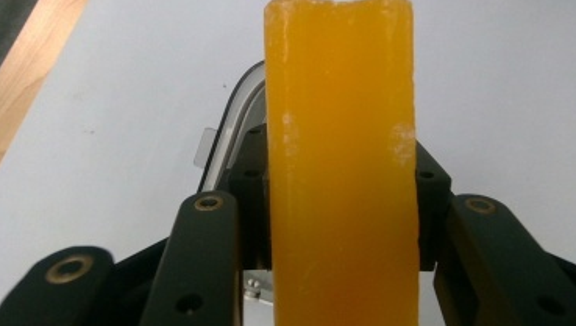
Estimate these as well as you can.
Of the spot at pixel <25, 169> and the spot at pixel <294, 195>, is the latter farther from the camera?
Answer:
No.
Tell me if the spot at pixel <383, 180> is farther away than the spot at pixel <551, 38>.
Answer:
No.
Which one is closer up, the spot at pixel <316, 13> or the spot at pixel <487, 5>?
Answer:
The spot at pixel <316, 13>.
